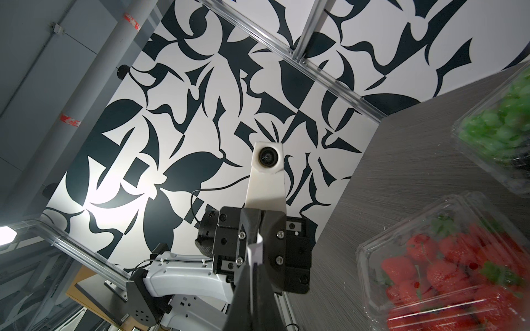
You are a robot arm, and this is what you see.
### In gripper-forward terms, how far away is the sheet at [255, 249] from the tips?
Looks like 0.6 centimetres.

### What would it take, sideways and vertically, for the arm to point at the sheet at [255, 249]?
Move the gripper 0.1 centimetres to the left and 1.0 centimetres up.

